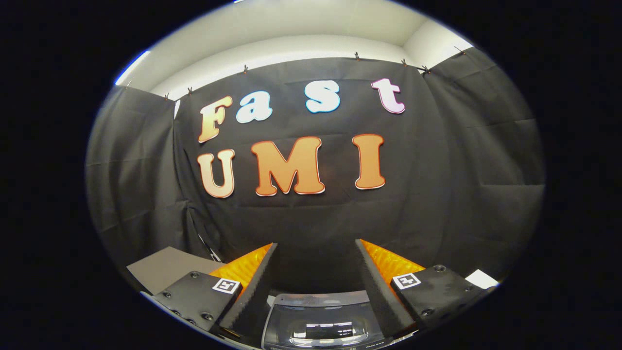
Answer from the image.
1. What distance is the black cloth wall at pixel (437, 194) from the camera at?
77.6cm
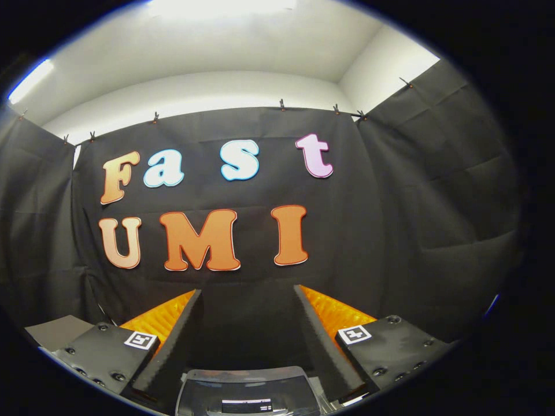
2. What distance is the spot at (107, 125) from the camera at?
107.8cm
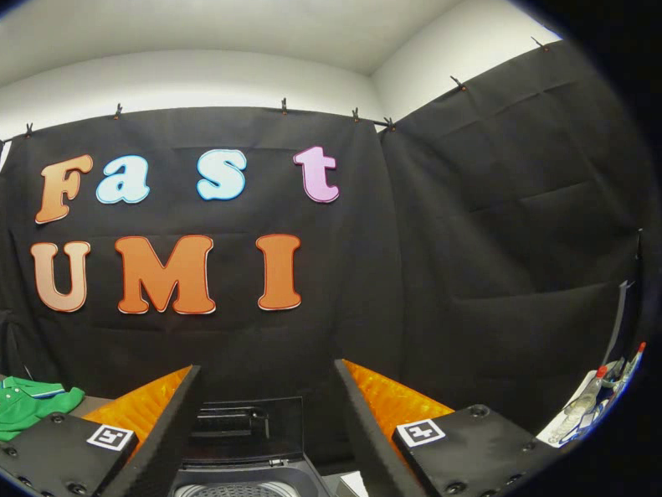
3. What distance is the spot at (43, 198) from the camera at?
73.2cm
